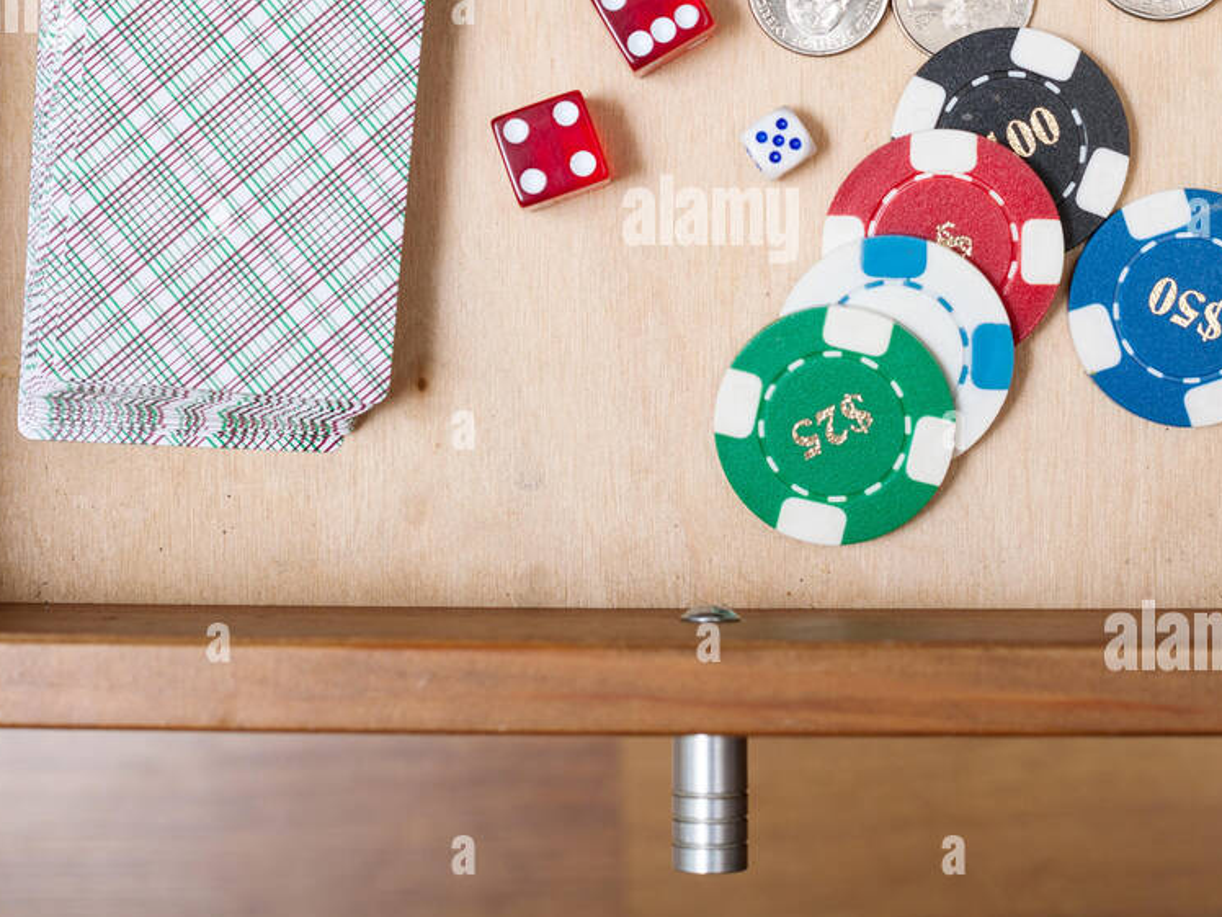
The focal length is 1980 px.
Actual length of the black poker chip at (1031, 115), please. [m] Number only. 0.038
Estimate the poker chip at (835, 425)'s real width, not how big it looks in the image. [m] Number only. 0.039
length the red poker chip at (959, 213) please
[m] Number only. 0.038
